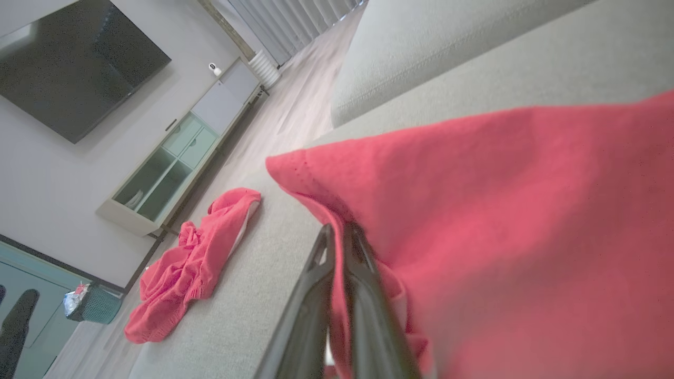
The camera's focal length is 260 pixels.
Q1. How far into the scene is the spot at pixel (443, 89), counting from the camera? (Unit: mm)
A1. 282 mm

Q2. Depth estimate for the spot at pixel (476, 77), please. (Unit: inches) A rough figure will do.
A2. 10 in

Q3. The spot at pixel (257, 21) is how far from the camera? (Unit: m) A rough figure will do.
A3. 3.38 m

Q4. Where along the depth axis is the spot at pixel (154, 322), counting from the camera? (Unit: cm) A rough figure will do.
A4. 34 cm

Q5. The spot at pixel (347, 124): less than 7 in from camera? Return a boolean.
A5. false

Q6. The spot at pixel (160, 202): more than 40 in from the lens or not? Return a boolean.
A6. true

